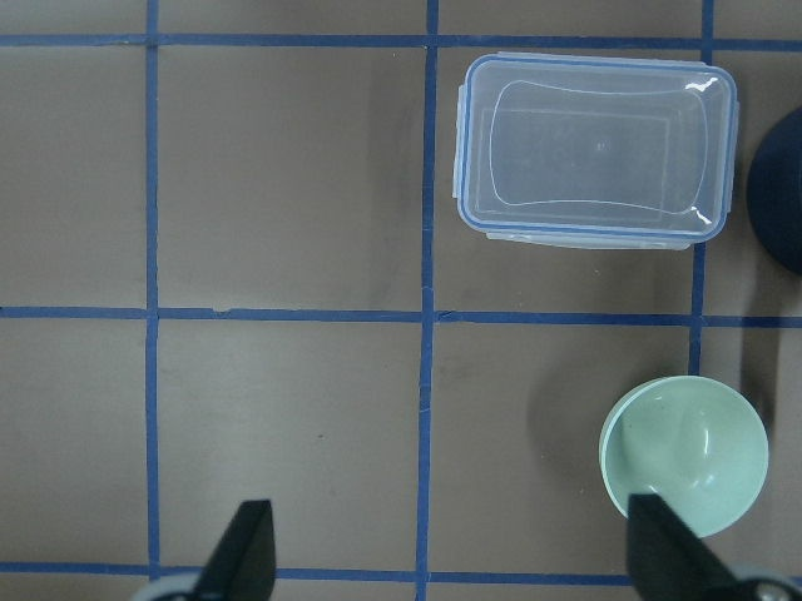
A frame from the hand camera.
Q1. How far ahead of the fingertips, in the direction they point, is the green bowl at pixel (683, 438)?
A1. 13.7 in

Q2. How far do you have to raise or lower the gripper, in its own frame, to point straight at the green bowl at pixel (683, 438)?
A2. down by 3.9 in

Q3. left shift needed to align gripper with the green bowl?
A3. nope

